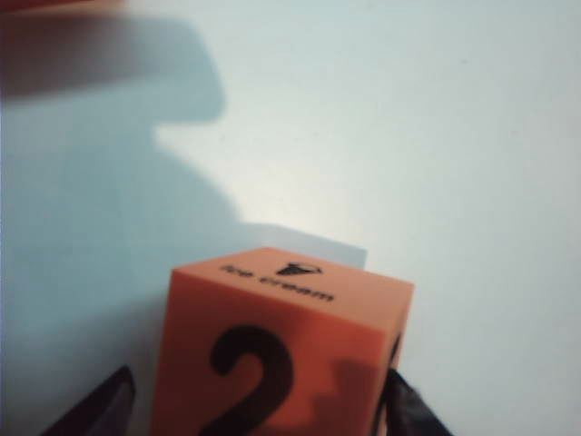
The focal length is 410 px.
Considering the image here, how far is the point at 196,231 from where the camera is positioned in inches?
5.20

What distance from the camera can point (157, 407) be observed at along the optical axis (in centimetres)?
8.6

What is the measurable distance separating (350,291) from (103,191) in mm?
79

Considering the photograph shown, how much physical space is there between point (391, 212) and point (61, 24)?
11.7 centimetres

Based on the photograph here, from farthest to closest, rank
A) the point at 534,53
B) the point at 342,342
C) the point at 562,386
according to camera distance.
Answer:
the point at 562,386 → the point at 534,53 → the point at 342,342

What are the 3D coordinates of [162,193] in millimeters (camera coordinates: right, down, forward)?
(-42, -8, 128)

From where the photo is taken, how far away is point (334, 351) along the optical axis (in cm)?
7.9

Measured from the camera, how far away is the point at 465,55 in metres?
0.146

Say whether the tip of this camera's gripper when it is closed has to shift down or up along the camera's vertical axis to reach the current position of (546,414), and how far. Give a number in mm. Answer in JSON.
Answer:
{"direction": "down", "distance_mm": 48}

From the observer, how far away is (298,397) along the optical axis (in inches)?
3.22

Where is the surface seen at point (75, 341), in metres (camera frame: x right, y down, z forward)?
(-0.069, 0.038, 0.128)

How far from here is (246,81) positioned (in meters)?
0.129

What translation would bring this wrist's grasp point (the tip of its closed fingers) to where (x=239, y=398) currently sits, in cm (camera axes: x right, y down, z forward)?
(-0.3, -0.1, -1.1)

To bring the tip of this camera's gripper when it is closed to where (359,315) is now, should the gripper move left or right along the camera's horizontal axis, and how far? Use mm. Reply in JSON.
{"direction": "right", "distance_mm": 22}

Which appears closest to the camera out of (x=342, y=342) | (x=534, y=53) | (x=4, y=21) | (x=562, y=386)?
(x=342, y=342)

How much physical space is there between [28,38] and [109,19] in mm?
22

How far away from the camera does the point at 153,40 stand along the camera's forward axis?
0.121 metres

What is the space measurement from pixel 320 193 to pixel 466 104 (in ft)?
0.204

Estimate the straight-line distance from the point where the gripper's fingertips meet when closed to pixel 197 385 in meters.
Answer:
0.016

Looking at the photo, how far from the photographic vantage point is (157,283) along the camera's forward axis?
0.132 metres

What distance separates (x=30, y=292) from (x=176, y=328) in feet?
0.219

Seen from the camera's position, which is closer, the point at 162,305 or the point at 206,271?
the point at 206,271

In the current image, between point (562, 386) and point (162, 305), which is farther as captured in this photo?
point (562, 386)

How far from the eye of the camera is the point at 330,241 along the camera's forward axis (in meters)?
0.144

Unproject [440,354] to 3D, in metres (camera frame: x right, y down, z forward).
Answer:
(0.056, 0.053, 0.162)

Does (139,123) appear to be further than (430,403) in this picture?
No
